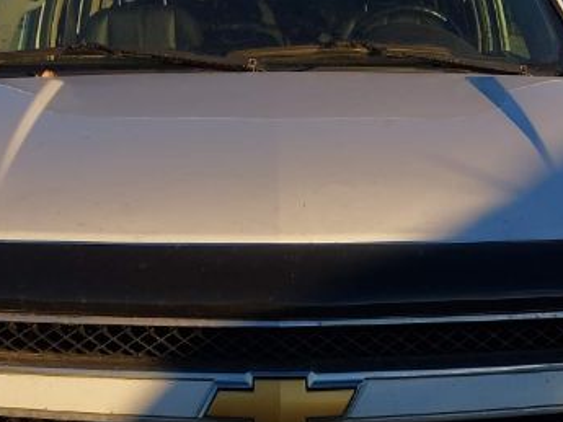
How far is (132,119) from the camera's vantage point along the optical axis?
2331 mm

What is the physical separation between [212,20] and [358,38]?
1.54 ft

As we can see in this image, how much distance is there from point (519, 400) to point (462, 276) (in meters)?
0.24

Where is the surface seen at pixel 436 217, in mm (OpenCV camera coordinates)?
(280, 13, 1812)

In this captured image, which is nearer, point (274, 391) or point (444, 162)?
point (274, 391)

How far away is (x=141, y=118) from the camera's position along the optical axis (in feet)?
7.69

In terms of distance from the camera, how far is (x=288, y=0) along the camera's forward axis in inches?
131

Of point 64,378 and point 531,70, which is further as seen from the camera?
point 531,70

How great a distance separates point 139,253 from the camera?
1.69 meters

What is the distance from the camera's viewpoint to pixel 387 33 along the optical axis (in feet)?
10.3

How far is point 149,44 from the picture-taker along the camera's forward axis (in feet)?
10.3

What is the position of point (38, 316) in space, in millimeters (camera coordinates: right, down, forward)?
(-409, 178, 1650)

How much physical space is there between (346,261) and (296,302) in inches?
4.9

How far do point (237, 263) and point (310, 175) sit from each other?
345 millimetres

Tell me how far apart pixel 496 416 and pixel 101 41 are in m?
1.99

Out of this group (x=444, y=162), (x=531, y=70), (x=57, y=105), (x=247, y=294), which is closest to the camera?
(x=247, y=294)

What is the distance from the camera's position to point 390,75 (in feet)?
9.21

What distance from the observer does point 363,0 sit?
131 inches

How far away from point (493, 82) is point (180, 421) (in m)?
1.50

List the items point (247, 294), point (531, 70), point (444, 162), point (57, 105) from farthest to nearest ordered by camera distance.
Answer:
point (531, 70) > point (57, 105) > point (444, 162) > point (247, 294)

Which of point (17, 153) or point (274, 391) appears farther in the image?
point (17, 153)

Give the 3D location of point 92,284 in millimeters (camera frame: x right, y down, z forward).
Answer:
(-315, 122, 1640)

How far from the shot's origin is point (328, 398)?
1640 millimetres
